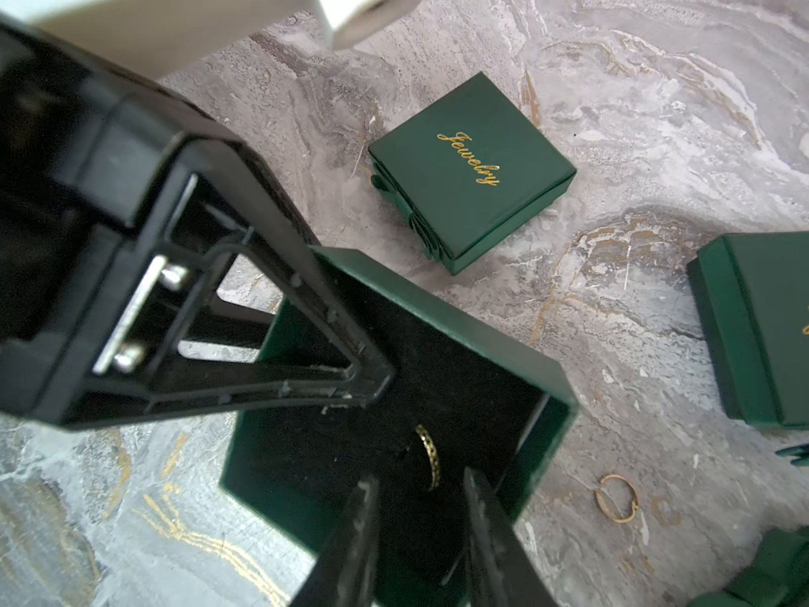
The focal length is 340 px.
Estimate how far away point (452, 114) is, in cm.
20.1
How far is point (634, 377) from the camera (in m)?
0.188
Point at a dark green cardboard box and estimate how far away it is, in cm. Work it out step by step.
Position in the image: (469, 169)
Edge pixels: (404, 216), (530, 122)
Apparent size = √((530 − 404)² + (216 − 122)²) = 157 px
Physical size ≈ 9.0 cm
Depth = focal length × physical size / apparent size = 340 × 9.0 / 157 = 19.5 cm
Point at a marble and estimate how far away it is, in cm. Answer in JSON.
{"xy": [729, 115], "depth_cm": 23.2}
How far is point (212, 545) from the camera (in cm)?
17.6
